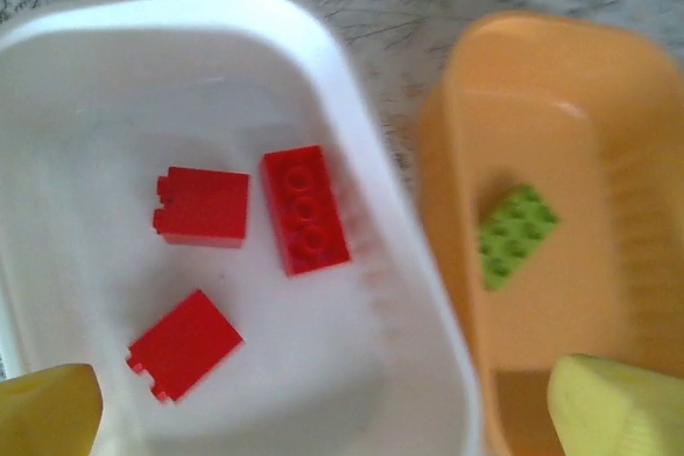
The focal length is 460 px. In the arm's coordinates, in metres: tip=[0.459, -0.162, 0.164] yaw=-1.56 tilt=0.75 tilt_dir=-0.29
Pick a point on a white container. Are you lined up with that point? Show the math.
White container: at (346, 395)
Going straight down, the gripper lands at: (246, 357)
Offset right in the picture ≈ 0.053 m
Offset up in the picture ≈ -0.021 m
Picture right, in the arm's axes = (cos(yaw), sin(yaw)) = (cos(-1.56), sin(-1.56)) = (0.011, -1.000)
Picture up, in the arm's axes = (-sin(yaw), cos(yaw)) = (1.000, 0.011)
Move = offset right × picture right + offset up × picture up = 0.053 × (0.011, -1.000) + (-0.021) × (1.000, 0.011) = (-0.020, -0.053) m
Goal = tip + move = (0.459, -0.162) + (-0.020, -0.053) = (0.439, -0.215) m
Distance to move = √((-0.020)² + (-0.053)²) = 0.057 m
Lined up (within 0.02 m)? 0.057 ≥ 0.02, so no
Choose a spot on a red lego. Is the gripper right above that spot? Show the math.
Red lego: at (188, 343)
Going straight down, the gripper lands at: (246, 357)
Offset right in the picture ≈ -0.028 m
Offset up in the picture ≈ 0.007 m
Picture right, in the arm's axes = (cos(yaw), sin(yaw)) = (cos(-1.56), sin(-1.56)) = (0.011, -1.000)
Picture up, in the arm's axes = (-sin(yaw), cos(yaw)) = (1.000, 0.011)
Move = offset right × picture right + offset up × picture up = -0.028 × (0.011, -1.000) + 0.007 × (1.000, 0.011) = (0.007, 0.028) m
Goal = tip + move = (0.459, -0.162) + (0.007, 0.028) = (0.466, -0.134) m
Distance to move = √(0.007² + 0.028²) = 0.029 m
Lined up (within 0.02 m)? 0.029 ≥ 0.02, so no
